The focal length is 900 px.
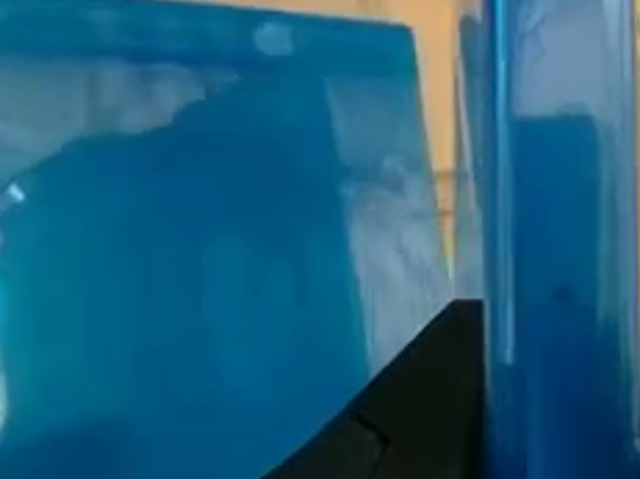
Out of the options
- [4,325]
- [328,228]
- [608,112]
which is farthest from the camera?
[328,228]

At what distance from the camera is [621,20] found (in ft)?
0.215

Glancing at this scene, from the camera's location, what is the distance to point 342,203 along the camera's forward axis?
232 mm

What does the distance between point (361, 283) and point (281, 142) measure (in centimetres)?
4.1

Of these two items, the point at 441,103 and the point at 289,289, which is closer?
the point at 289,289

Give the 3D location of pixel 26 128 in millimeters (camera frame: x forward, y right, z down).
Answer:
(202, -62, -24)

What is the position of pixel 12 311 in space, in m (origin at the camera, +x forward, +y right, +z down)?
(0.192, -0.061, 0.014)

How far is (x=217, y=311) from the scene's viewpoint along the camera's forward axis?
0.694ft

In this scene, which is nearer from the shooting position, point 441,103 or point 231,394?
point 231,394

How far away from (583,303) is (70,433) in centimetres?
14.9

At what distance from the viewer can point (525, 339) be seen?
6.5 cm

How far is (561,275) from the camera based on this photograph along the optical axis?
6.5cm

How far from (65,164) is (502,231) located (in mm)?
154

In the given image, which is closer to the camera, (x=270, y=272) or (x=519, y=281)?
(x=519, y=281)

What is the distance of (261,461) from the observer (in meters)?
0.210

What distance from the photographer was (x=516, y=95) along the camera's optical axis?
66 millimetres

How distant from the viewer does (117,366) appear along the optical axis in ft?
0.653

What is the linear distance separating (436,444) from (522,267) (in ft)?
0.050

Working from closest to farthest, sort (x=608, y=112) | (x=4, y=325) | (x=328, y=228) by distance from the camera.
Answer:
(x=608, y=112) < (x=4, y=325) < (x=328, y=228)

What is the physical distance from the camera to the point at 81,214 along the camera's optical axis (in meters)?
0.203

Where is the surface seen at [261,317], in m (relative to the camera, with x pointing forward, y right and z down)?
(0.216, -0.013, 0.018)

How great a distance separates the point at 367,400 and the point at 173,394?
13.2 centimetres
